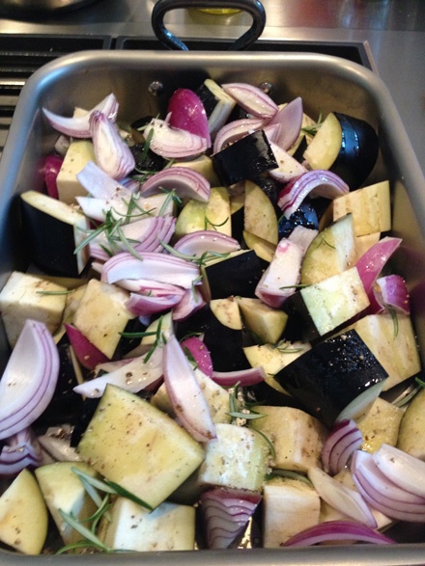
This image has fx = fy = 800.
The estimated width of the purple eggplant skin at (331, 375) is 4 centimeters.
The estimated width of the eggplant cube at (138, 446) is 4 centimeters.
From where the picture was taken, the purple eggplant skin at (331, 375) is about 38 centimeters away.
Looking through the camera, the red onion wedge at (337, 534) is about 35 centimeters away.
